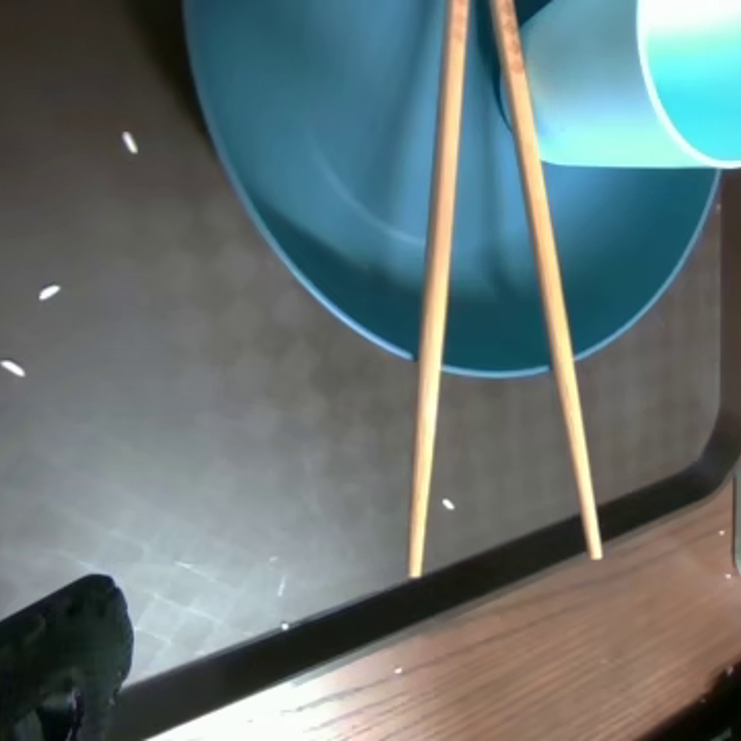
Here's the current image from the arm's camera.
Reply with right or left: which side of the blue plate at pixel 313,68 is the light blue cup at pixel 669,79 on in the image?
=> right
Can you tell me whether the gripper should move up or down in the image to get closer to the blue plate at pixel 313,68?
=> up
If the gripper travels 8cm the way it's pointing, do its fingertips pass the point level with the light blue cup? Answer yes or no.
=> No
